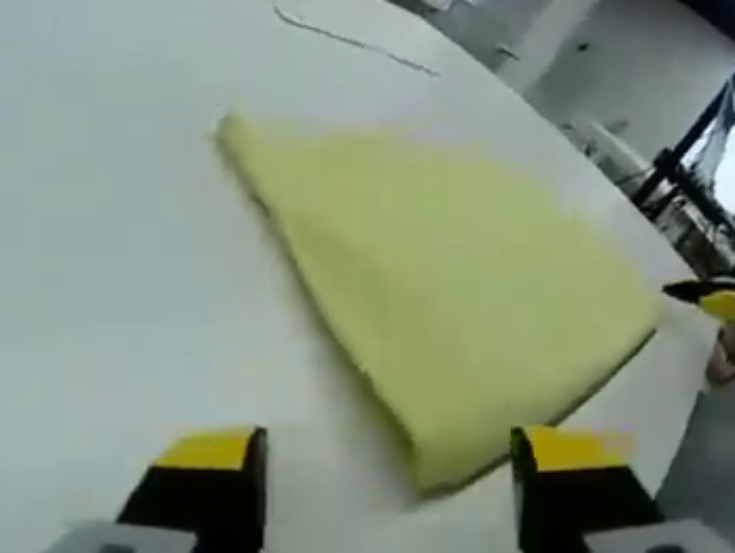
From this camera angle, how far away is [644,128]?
390.9cm

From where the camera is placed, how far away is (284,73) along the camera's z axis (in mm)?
345

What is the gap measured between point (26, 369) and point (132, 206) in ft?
0.284

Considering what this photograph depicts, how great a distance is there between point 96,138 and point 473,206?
25.2 centimetres

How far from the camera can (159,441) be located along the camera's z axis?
4.51 inches

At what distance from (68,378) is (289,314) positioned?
88 millimetres

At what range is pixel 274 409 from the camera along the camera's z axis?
14.3cm

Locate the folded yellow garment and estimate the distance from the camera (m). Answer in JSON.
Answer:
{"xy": [437, 287], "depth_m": 0.225}

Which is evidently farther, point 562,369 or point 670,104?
point 670,104

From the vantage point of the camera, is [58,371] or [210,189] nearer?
[58,371]

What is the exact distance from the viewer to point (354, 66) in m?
0.458

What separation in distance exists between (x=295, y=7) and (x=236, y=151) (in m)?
0.437

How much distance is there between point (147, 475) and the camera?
0.086 meters

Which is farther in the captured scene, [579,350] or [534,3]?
[534,3]

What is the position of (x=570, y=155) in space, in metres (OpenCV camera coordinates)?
(0.395, -0.230, 0.781)

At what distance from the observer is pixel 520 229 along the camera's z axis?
33.5 cm

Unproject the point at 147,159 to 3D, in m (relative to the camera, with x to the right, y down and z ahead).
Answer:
(-0.106, -0.054, 0.190)

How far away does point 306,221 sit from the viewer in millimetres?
210
